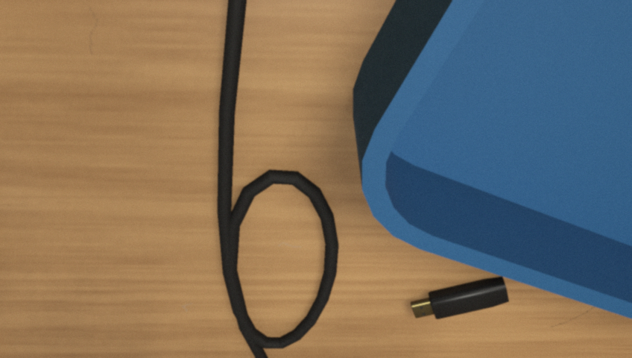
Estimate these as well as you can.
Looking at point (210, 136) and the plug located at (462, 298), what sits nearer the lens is point (210, 136).
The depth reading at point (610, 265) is seventeen centimetres.
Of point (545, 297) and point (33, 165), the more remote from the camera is point (545, 297).
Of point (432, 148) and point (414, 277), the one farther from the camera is point (414, 277).
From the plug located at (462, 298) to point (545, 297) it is three centimetres.
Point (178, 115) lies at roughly sixteen centimetres from the camera.
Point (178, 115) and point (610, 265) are thirteen centimetres apart.
